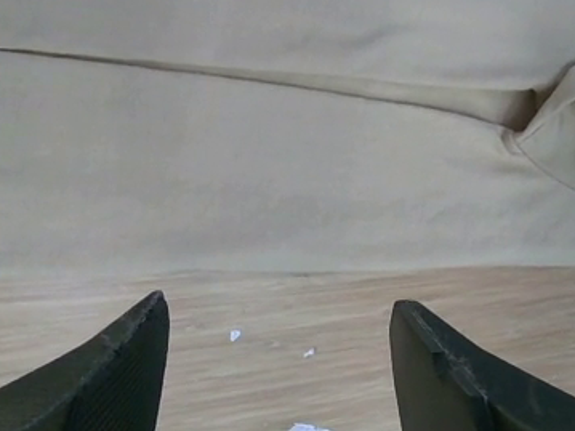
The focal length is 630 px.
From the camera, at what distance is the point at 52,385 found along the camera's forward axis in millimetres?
91

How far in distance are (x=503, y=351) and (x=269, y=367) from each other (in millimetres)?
167

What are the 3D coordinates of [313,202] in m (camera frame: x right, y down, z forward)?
(0.012, -0.006, 0.303)

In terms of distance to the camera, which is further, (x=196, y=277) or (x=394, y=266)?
(x=394, y=266)

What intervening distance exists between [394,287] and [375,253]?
27mm

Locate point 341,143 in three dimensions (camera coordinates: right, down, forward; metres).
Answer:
(0.026, -0.034, 0.299)

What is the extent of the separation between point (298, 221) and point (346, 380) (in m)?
0.10

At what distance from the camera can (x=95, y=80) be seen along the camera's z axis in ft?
0.80

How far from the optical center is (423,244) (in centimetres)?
34.1

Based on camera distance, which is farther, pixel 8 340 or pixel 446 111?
pixel 446 111

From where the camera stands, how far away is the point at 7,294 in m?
0.26

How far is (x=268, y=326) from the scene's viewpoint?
31.6 centimetres

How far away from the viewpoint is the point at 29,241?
0.828ft

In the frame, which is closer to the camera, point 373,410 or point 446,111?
point 446,111

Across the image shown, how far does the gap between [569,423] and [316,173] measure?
9.16 inches

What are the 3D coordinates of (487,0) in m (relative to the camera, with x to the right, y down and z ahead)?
(0.098, -0.104, 0.305)

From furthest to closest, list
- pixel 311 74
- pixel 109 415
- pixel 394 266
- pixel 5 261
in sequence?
pixel 394 266
pixel 311 74
pixel 5 261
pixel 109 415

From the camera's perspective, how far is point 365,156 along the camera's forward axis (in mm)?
307

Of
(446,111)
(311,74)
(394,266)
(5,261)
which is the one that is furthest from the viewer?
(394,266)

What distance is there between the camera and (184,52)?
25.5 centimetres

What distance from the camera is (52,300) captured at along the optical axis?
264mm

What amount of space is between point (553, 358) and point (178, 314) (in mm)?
274

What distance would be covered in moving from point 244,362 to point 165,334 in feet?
0.58
